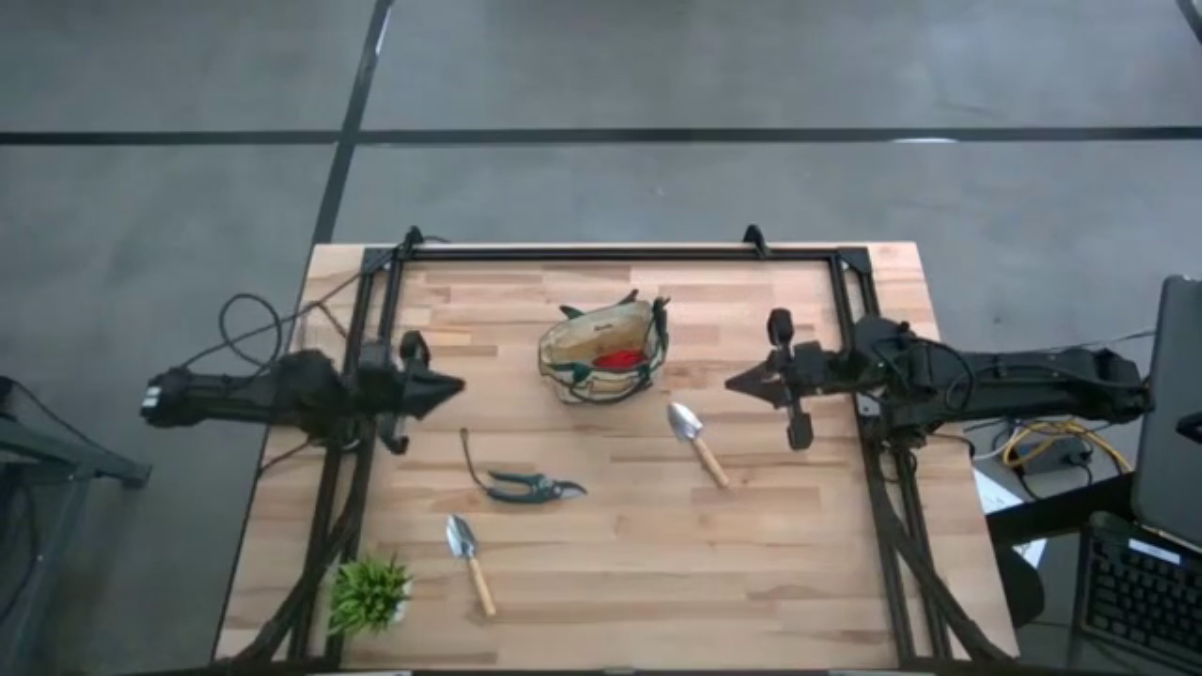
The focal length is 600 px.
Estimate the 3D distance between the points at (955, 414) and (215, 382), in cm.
106.2
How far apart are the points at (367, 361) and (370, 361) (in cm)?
0.5
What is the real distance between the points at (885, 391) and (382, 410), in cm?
75.7
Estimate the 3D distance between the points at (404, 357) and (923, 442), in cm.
80.1
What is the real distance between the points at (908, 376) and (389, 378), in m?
0.68
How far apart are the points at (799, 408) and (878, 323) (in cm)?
15.0
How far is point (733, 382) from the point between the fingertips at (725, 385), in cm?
1.2
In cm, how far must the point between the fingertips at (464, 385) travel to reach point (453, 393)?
1.8
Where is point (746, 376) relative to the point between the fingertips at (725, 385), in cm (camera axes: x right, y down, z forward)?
2.6, -1.4, -1.0
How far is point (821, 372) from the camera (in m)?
0.73
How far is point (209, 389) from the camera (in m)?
0.84
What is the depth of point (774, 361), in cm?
80.2
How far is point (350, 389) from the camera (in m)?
0.82
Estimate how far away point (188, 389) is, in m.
0.84
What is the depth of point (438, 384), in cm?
84.3
